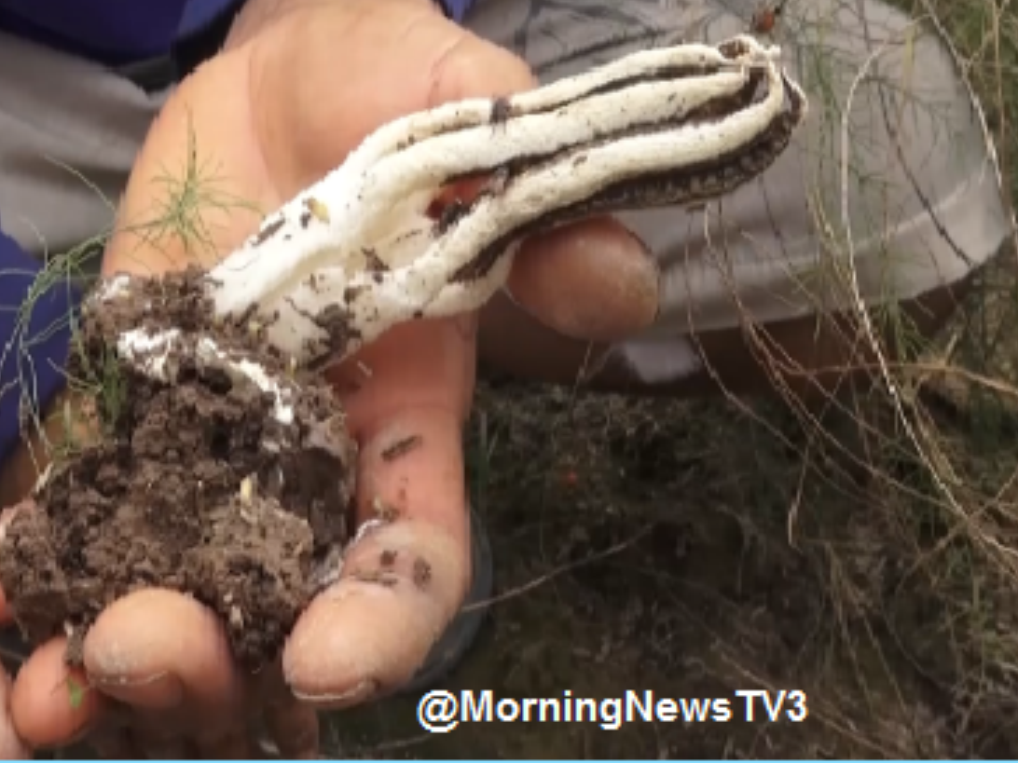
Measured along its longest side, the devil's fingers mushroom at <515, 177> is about 12.1 cm.
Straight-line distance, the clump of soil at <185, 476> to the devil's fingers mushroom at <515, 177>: 8.8 cm.
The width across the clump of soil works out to 7.4 cm.
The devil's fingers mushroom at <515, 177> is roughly 2.9 cm across.
